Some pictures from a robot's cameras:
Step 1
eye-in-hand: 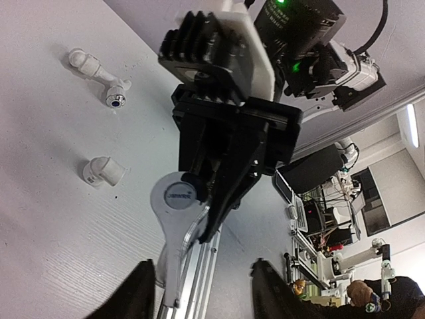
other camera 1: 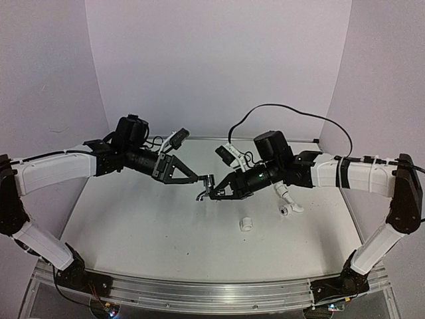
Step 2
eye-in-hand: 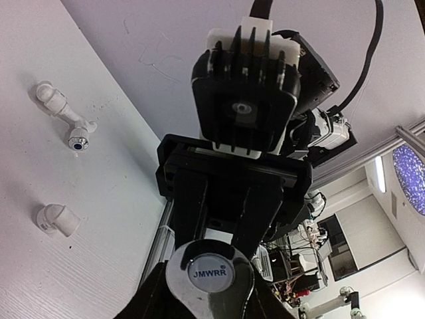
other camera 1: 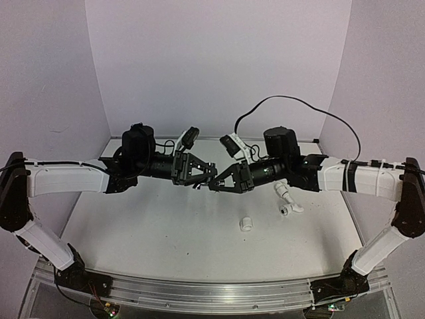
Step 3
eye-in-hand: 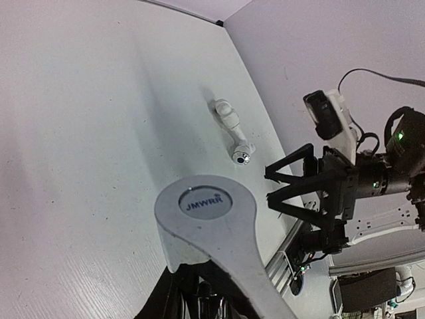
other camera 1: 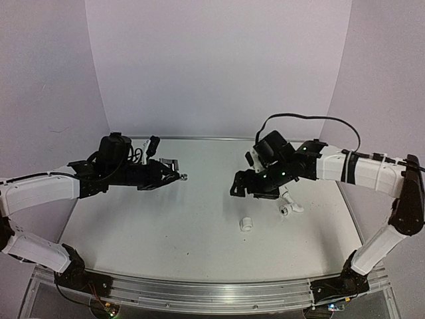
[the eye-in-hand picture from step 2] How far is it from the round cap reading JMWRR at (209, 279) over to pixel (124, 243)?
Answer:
Roughly 36.2 centimeters.
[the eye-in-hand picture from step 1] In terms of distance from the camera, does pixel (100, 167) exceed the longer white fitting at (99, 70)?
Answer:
no
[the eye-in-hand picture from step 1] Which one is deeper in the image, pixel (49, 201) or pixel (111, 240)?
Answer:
I'd go with pixel (111, 240).
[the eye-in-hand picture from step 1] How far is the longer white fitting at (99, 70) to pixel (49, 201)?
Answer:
Estimated: 25.9 centimeters.
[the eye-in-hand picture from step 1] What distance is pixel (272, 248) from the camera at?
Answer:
About 66.0 centimeters.
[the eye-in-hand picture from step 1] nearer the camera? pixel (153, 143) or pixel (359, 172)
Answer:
The closer one is pixel (153, 143).
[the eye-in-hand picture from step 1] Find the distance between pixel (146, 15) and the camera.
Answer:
56.1 centimeters, roughly.
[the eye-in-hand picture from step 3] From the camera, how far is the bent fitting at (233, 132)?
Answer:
Approximately 50.4 centimeters.
